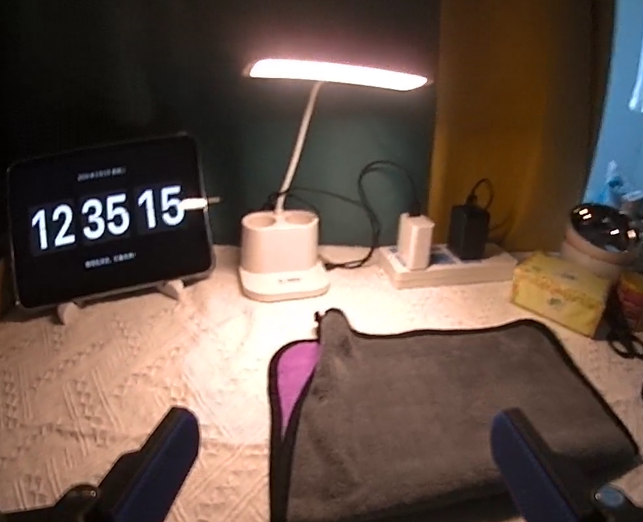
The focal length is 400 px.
How far is the spot at (302,409) from where the picture was taken? Use cm. Number only. 28.1
Determine the additional camera distance of the spot at (514,329) over the spot at (344,403). Use cm. Number only. 11.0
Between the spot at (576,478) and the spot at (302,409), what's the distance? Use cm. Number only. 23.6
